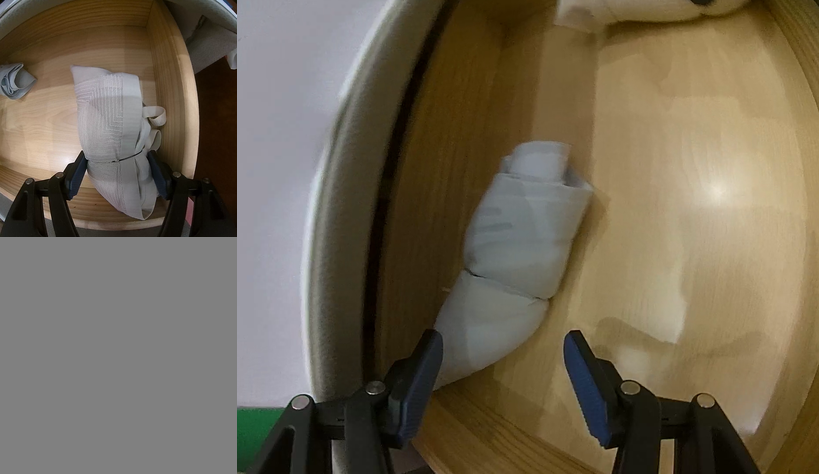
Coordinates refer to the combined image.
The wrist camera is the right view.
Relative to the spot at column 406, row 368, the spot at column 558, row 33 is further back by 11.2 cm.
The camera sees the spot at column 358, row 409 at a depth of 5.5 cm.
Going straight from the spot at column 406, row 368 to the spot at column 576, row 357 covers 6.3 cm.
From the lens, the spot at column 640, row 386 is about 7.3 cm away.
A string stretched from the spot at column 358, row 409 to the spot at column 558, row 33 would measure 28.0 cm.
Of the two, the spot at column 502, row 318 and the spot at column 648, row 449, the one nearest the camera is the spot at column 648, row 449.
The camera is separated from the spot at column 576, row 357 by 9.4 cm.
